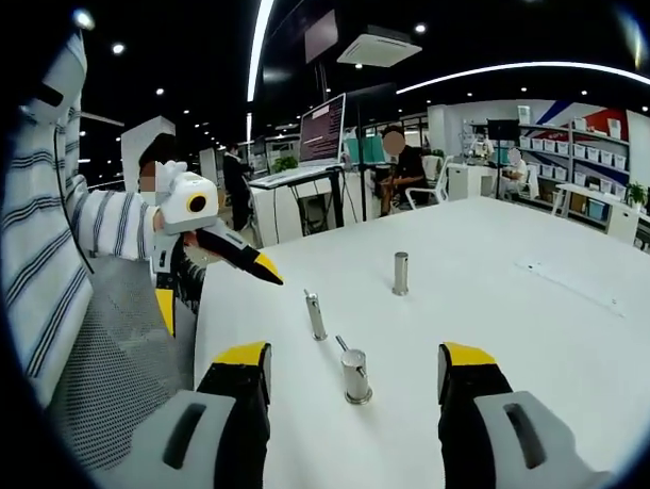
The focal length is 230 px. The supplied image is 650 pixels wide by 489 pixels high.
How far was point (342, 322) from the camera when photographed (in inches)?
11.58

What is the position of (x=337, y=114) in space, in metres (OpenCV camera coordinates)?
(0.034, -0.419, 0.641)

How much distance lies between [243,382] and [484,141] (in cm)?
497.9

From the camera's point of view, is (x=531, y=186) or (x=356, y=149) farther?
(x=531, y=186)

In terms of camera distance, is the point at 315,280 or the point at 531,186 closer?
the point at 315,280

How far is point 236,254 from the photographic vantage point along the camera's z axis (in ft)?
0.928

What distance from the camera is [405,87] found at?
3.940 meters

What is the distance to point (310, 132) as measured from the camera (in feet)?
2.714

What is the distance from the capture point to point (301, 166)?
3.007 ft

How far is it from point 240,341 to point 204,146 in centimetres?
597.1

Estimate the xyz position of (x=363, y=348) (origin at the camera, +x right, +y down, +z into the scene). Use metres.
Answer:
(0.043, 0.123, 0.242)

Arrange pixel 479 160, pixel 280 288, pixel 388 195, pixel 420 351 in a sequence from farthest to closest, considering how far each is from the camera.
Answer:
pixel 479 160, pixel 388 195, pixel 280 288, pixel 420 351

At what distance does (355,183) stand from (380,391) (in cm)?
211.7

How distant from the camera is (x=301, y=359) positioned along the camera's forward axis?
24.0cm

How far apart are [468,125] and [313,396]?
6361mm

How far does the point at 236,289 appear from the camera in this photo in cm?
41.2

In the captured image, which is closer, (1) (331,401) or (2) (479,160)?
(1) (331,401)

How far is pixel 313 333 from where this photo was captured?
279mm

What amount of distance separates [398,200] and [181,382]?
232.5 centimetres

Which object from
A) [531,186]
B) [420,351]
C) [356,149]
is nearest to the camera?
[420,351]

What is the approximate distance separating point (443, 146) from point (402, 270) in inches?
239.71

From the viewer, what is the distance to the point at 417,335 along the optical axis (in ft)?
0.805

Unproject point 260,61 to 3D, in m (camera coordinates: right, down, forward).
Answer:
(-1.008, -2.634, 2.358)
